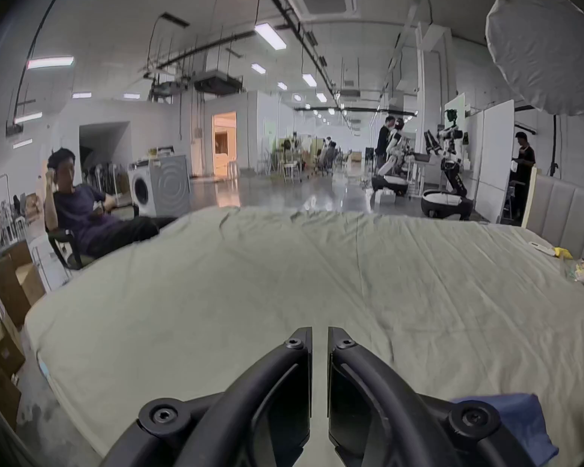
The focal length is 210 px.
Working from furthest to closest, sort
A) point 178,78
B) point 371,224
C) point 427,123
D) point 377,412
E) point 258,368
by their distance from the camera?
point 178,78 → point 427,123 → point 371,224 → point 258,368 → point 377,412

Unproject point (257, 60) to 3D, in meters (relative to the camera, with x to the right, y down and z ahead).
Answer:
(-1.387, -5.860, 5.707)

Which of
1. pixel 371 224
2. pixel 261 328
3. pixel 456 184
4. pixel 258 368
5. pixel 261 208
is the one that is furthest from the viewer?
pixel 456 184

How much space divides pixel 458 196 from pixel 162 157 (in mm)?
3696

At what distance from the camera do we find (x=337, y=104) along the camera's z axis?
648.5 centimetres

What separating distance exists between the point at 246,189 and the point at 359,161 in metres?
3.73

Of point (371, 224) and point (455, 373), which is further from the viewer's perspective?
point (371, 224)

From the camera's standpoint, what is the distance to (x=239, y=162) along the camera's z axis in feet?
22.97

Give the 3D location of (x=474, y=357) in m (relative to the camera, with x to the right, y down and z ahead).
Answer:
(0.301, 0.214, 0.229)

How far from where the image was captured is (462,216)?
2.17m

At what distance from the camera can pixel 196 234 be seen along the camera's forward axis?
0.82 m

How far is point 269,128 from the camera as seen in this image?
6.89m

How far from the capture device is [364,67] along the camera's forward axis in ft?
19.11

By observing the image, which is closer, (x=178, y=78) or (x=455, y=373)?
(x=455, y=373)

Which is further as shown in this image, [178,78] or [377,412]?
[178,78]

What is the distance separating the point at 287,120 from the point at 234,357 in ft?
25.74

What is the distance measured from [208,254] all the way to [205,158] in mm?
7664

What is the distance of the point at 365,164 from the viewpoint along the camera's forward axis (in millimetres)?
6441

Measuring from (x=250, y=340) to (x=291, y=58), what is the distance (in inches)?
313.88

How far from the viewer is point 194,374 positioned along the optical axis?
0.855 ft

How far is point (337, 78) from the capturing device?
6.28 m

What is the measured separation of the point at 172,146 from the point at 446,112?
7833 mm

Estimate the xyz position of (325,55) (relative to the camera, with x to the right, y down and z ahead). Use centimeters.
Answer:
(93.1, -607.3, 559.1)
